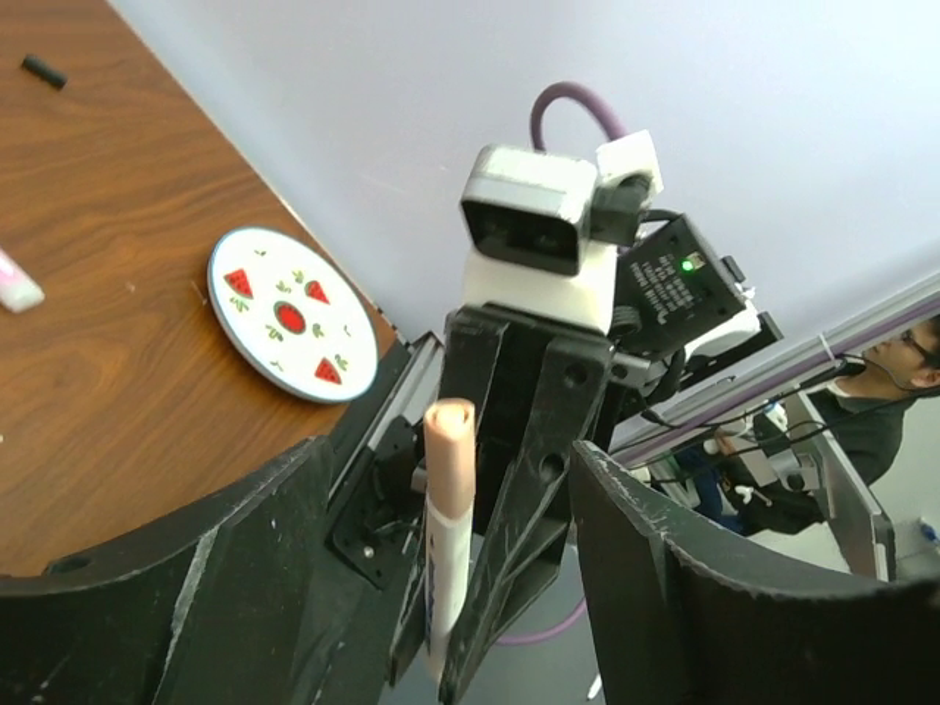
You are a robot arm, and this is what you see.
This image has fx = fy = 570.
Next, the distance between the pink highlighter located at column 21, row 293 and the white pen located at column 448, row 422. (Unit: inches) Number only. 14.9
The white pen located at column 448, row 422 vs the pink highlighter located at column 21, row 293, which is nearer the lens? white pen
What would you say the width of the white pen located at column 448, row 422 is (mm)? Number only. 12
